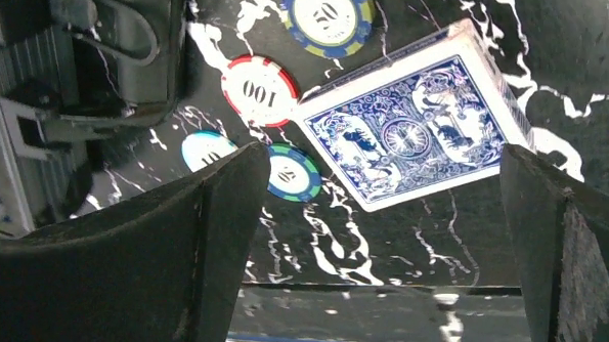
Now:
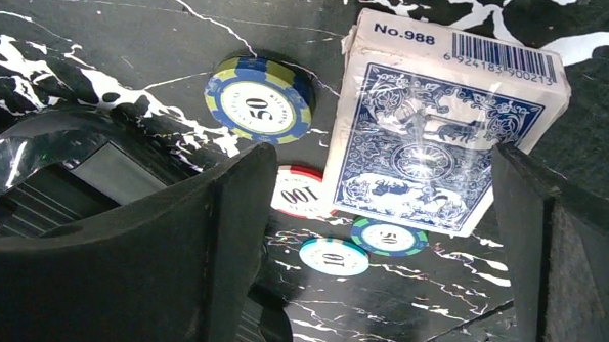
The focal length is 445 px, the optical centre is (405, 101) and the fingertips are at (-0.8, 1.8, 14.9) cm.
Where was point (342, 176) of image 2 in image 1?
[338, 107]
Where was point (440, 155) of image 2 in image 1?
[423, 143]
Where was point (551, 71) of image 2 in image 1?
[531, 144]
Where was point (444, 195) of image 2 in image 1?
[391, 171]
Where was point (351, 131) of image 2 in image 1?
[388, 83]
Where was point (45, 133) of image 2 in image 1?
out of view
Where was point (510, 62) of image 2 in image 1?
[518, 122]
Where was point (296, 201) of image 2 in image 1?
[249, 95]
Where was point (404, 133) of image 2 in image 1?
[420, 112]
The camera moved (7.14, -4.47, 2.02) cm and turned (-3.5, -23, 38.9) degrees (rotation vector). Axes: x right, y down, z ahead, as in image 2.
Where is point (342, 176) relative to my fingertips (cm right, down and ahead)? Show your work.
Same point in image 1: (338, 107)
Lens distortion: small
Without the rotation = (338, 107) rotated by (3.5, 23, -38.9) degrees = (516, 63)
Disparity in x = 516 − 342 = 174 px
Pixels from centre = 516 − 405 = 111 px
Depth = (focal length × move right − pixels from centre × move ahead) / disparity = (445 × 7.14 − 111 × 2.02) / 174 = (3177.3 − 224.22) / 174 = 2953.08 / 174 = 17.0 cm
Right of the camera = (x − centre x) × depth / focal length = (342 − 405) × 17.0 / 445 = -2.4 cm
Down from the camera = (y − centre y) × depth / focal length = (176 − 101) × 17.0 / 445 = 2.9 cm
From the fingertips = (right, down, depth) − fingertips = (-2.4, 2.9, 17.0) − (-0.8, 1.8, 14.9) = (-1.6, 1.1, 2.1) cm
Would the fingertips close on that exact spot? no
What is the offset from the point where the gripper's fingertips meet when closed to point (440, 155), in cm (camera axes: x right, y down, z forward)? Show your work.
Same point in image 1: (423, 143)
Lens distortion: small
Without the rotation = (423, 143) rotated by (3.5, 23, -38.9) degrees = (617, 34)
Disparity in x = 617 − 440 = 177 px
Pixels from centre = 617 − 405 = 212 px
Depth = (focal length × move right − pixels from centre × move ahead) / disparity = (445 × 7.14 − 212 × 2.02) / 177 = (3177.3 − 428.24) / 177 = 2749.06 / 177 = 15.5 cm
Right of the camera = (x − centre x) × depth / focal length = (440 − 405) × 15.5 / 445 = 1.2 cm
Down from the camera = (y − centre y) × depth / focal length = (155 − 101) × 15.5 / 445 = 1.9 cm
From the fingertips = (right, down, depth) − fingertips = (1.2, 1.9, 15.5) − (-0.8, 1.8, 14.9) = (2.0, 0.1, 0.6) cm
Would the fingertips close on that exact spot? maybe
